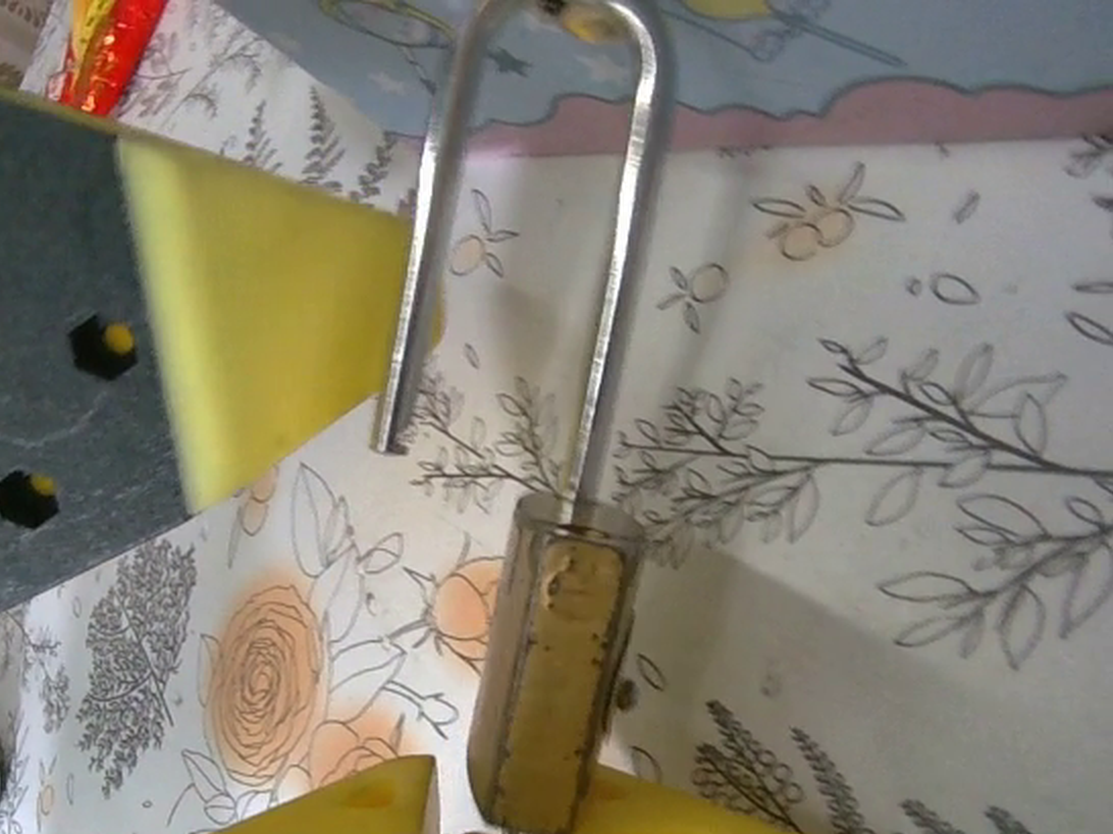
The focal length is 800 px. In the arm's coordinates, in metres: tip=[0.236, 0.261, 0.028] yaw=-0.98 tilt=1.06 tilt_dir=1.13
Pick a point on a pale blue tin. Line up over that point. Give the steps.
Pale blue tin: at (832, 60)
Going straight down, the gripper lands at: (562, 795)
Error right in the image: about 0.056 m
Error up in the image: about 0.072 m
Image right, in the arm's axes = (cos(yaw), sin(yaw)) = (cos(-0.98), sin(-0.98)) = (0.557, -0.830)
Image up, in the arm's axes = (-sin(yaw), cos(yaw)) = (0.830, 0.557)
Move = error right * image right + error up * image up = 0.056 * (0.557, -0.830) + 0.072 * (0.830, 0.557) = (0.091, -0.006) m
Goal = tip + move = (0.236, 0.261) + (0.091, -0.006) = (0.327, 0.255) m
Distance to move = sqrt(0.091^2 + (-0.006)^2) = 0.091 m
Already lined up (within 0.02 m)? 0.091 >= 0.02, so no
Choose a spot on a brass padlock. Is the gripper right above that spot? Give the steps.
Brass padlock: at (553, 675)
Going straight down, the gripper lands at: (562, 795)
Error right in the image: about 0.024 m
Error up in the image: about 0.008 m
Image right, in the arm's axes = (cos(yaw), sin(yaw)) = (cos(-0.98), sin(-0.98)) = (0.557, -0.830)
Image up, in the arm's axes = (-sin(yaw), cos(yaw)) = (0.830, 0.557)
Move = error right * image right + error up * image up = 0.024 * (0.557, -0.830) + 0.008 * (0.830, 0.557) = (0.020, -0.015) m
Goal = tip + move = (0.236, 0.261) + (0.020, -0.015) = (0.256, 0.246) m
Distance to move = sqrt(0.020^2 + (-0.015)^2) = 0.025 m
Lined up (within 0.02 m)? 0.025 >= 0.02, so no
